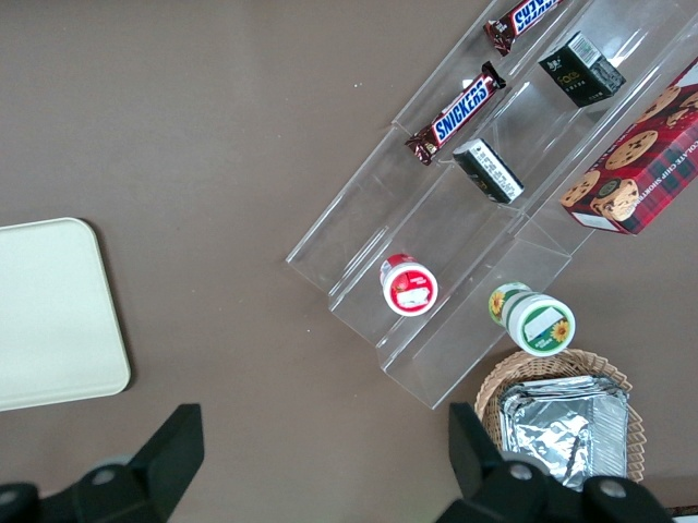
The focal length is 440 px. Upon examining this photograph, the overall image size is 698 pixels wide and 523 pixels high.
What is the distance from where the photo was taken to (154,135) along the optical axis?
0.563 meters

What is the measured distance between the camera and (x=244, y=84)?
55.5 centimetres

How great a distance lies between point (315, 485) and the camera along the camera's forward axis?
659 mm

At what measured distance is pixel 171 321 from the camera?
608mm

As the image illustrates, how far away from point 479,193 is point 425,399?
0.278m

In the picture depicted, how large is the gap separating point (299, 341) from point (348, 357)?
7.5cm

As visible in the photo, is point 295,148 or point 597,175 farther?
point 295,148

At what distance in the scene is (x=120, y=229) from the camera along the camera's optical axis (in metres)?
0.583

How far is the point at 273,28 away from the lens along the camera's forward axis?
0.544 meters

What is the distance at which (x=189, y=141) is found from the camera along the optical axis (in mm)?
565

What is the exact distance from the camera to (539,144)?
1.882ft

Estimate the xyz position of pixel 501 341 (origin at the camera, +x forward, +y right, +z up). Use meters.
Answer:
(0.633, 0.212, -0.122)

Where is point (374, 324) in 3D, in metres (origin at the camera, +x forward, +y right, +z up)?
(0.600, 0.026, -0.091)

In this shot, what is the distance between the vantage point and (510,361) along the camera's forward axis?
1.970 ft

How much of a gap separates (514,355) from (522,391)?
4.8 cm

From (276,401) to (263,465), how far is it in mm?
105

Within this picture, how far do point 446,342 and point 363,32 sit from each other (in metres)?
0.405

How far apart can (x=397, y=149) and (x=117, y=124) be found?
0.363m

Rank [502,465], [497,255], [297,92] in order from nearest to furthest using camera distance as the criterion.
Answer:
[502,465] < [497,255] < [297,92]

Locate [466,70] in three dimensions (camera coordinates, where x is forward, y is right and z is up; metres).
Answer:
(0.557, 0.142, 0.241)

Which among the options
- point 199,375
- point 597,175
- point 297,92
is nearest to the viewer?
point 597,175

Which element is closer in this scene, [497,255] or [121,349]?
[497,255]

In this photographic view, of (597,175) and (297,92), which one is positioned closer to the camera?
(597,175)
